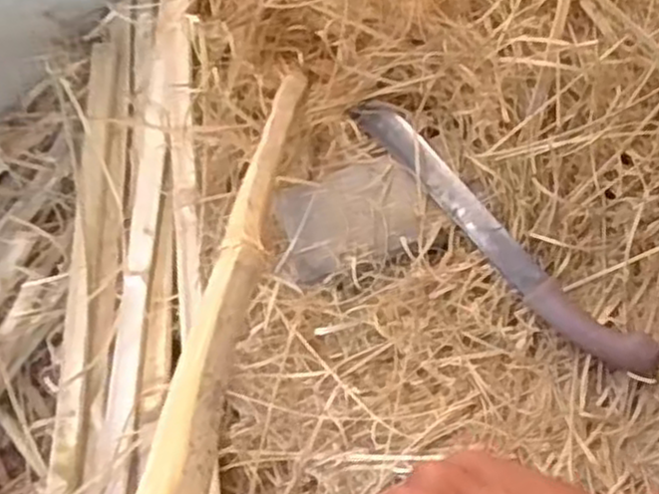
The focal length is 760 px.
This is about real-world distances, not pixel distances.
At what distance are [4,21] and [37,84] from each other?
7.8cm

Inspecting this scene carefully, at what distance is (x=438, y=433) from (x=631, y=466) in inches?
7.20

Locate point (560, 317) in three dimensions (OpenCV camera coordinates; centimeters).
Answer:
(21.3, 6.6, 67.2)

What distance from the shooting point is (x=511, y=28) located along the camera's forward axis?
73.8 cm

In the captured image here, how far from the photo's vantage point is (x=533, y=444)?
2.222 ft

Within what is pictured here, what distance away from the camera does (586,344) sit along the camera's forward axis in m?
0.657

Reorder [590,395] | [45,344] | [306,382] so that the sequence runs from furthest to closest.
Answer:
[45,344] → [306,382] → [590,395]

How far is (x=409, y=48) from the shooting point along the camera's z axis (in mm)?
764

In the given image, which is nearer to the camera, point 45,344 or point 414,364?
point 414,364

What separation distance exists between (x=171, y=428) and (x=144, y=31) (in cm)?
72.1

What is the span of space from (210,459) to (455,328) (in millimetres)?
471

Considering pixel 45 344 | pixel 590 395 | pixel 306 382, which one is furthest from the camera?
pixel 45 344

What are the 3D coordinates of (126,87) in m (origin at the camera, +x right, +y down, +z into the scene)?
(-0.212, -0.176, 0.909)

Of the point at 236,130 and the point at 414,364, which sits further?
the point at 236,130

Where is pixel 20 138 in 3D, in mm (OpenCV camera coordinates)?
(-315, -115, 906)

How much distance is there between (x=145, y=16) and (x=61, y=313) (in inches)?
13.52

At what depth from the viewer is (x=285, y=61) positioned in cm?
89.9

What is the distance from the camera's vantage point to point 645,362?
24.69 inches

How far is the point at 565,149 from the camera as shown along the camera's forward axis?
70.9 cm

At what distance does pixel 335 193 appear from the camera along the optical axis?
2.561ft

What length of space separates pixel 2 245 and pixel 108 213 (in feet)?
0.357

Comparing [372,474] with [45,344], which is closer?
[372,474]

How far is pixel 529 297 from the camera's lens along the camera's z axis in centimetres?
69.4
